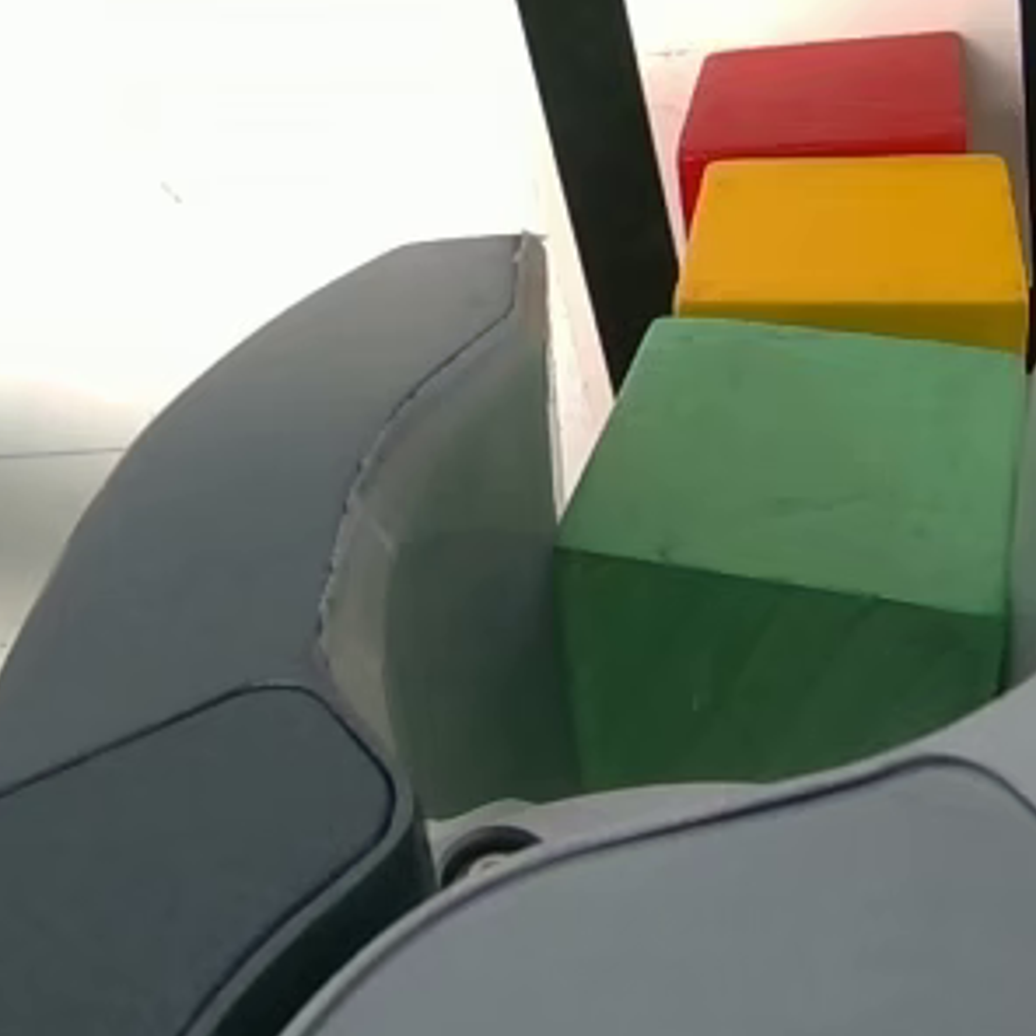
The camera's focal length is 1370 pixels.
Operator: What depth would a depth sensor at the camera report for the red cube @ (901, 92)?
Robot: 7.8 inches
